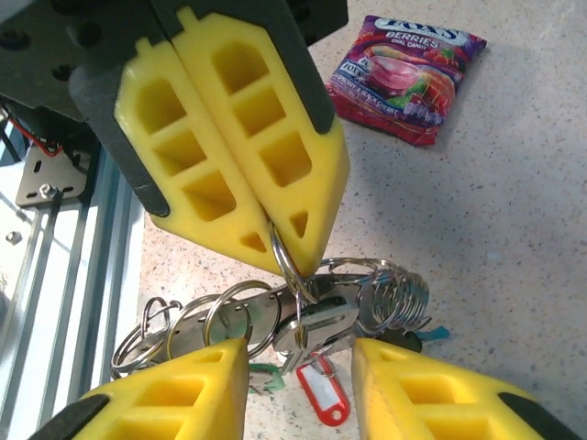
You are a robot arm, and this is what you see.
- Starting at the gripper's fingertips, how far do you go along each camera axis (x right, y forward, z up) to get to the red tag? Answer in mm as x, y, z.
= 20, 146, -81
